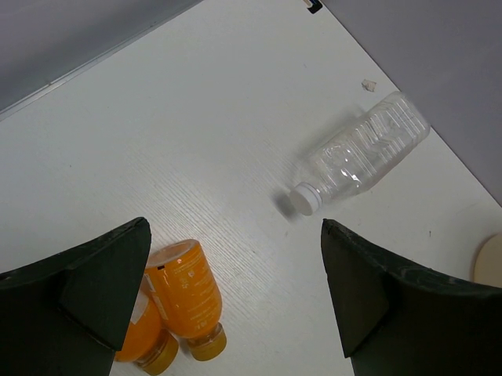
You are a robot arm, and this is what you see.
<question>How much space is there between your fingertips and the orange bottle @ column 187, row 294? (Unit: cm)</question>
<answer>16.7 centimeters</answer>
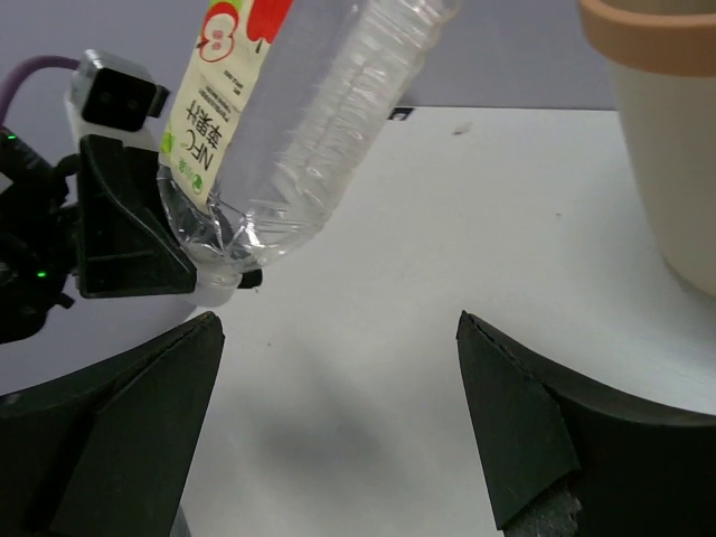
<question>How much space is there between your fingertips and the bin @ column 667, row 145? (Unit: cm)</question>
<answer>22.9 centimeters</answer>
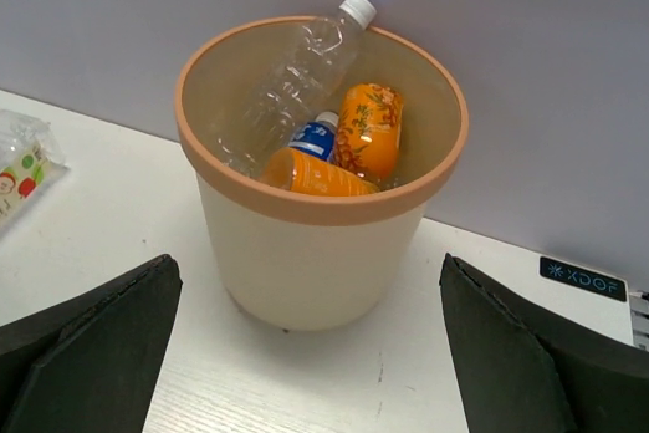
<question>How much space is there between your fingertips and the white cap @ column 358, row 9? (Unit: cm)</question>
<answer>36.0 centimeters</answer>
